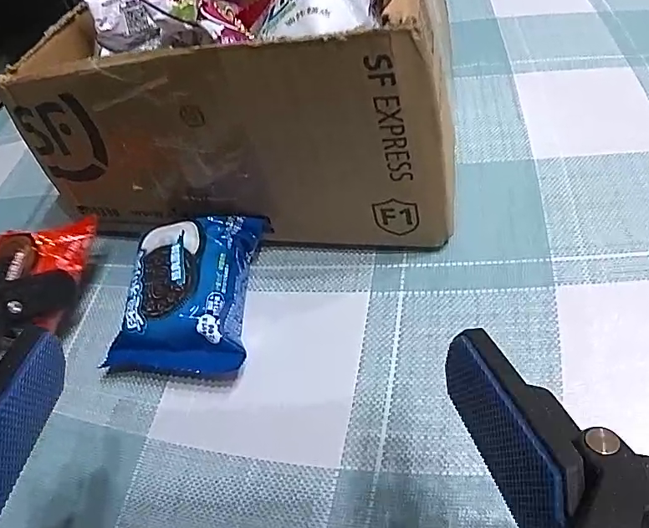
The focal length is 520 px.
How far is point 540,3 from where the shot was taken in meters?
0.31

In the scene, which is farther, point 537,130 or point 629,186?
point 537,130

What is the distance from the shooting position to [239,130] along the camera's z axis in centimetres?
17.6

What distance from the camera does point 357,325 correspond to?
19.7 centimetres

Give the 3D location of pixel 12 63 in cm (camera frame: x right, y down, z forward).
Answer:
(-145.9, -92.0, 196.4)

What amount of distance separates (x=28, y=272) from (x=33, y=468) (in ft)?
0.29

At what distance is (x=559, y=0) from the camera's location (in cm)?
31.2

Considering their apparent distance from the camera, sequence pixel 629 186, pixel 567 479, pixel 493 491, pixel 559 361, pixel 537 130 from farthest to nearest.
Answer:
1. pixel 537 130
2. pixel 629 186
3. pixel 559 361
4. pixel 493 491
5. pixel 567 479

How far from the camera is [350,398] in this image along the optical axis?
0.586 feet

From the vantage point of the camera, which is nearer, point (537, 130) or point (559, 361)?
point (559, 361)

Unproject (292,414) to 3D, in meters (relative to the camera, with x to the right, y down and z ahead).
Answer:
(-0.010, 0.054, 0.179)

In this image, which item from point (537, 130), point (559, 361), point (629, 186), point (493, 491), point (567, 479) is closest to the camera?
point (567, 479)

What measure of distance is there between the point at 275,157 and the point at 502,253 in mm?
98

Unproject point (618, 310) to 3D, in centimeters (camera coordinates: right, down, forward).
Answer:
(11.0, 2.0, 17.0)

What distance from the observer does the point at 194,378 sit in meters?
0.20

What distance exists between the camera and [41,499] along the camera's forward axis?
0.17 metres

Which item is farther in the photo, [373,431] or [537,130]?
[537,130]

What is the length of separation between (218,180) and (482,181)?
117 mm

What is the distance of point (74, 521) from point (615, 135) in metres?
0.29

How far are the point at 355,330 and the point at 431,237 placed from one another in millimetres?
46

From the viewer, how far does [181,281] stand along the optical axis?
0.19 m

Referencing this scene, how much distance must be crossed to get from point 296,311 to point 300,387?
3.4 centimetres

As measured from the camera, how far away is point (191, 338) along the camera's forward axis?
0.19 m
